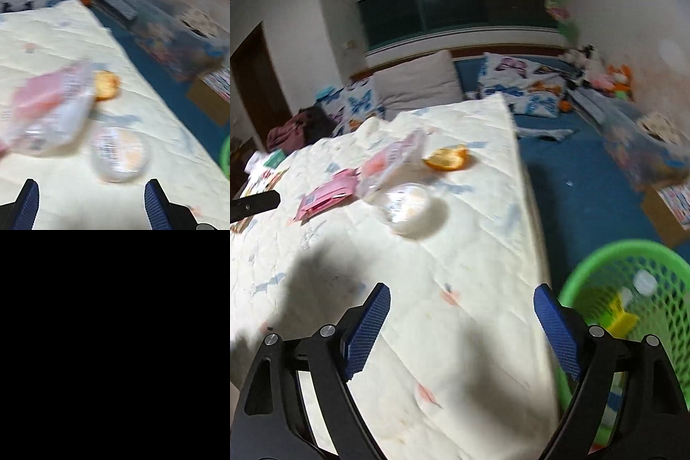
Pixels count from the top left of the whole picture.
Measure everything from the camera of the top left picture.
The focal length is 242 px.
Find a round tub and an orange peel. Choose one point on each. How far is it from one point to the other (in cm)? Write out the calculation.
Round tub: pixel (120, 154), depth ≈ 24.5 cm
Orange peel: pixel (106, 86), depth ≈ 33.2 cm
Gap in the image plane ≈ 8.3 cm
Depth gap = 33.2 - 24.5 = 8.7 cm
Distance = sqrt(gap in the image plane^2 + depth gap^2) = sqrt(8.3^2 + 8.7^2) = 12.0 cm
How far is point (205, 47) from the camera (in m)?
0.84
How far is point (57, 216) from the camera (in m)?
0.22
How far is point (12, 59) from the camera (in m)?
0.37
